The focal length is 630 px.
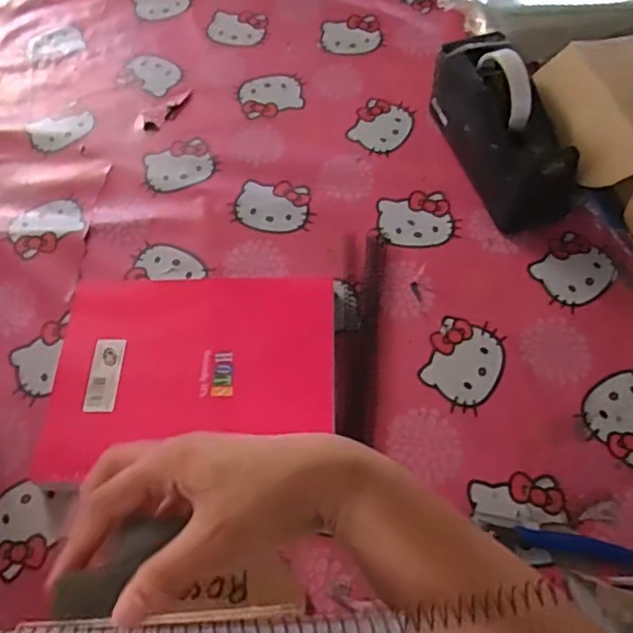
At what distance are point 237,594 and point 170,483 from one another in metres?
0.214

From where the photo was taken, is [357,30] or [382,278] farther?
[357,30]

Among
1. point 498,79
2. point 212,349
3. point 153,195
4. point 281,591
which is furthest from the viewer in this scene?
point 153,195

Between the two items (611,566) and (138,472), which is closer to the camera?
(138,472)

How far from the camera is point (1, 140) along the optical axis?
0.765m

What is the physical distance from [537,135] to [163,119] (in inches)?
16.92

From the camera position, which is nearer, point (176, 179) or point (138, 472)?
point (138, 472)

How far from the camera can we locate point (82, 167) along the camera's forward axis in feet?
2.403

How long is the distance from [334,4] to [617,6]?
1.162 feet

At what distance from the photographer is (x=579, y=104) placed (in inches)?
25.91

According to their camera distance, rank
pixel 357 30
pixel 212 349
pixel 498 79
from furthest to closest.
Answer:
1. pixel 357 30
2. pixel 498 79
3. pixel 212 349

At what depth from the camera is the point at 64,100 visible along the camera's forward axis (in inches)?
31.23

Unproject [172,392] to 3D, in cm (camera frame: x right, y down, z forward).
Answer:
(-12.7, 6.7, 56.0)

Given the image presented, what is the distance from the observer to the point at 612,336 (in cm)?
59.8

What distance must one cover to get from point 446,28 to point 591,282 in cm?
40.9

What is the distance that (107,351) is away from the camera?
581mm

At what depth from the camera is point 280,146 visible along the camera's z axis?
0.740 m

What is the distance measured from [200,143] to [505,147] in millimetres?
345

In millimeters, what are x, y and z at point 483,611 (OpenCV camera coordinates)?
(77, 135, 291)

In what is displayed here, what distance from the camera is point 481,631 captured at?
0.289 metres

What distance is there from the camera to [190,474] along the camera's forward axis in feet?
1.019

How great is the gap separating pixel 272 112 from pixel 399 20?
0.762ft

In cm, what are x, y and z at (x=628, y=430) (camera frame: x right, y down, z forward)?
(27.1, 9.9, 55.0)
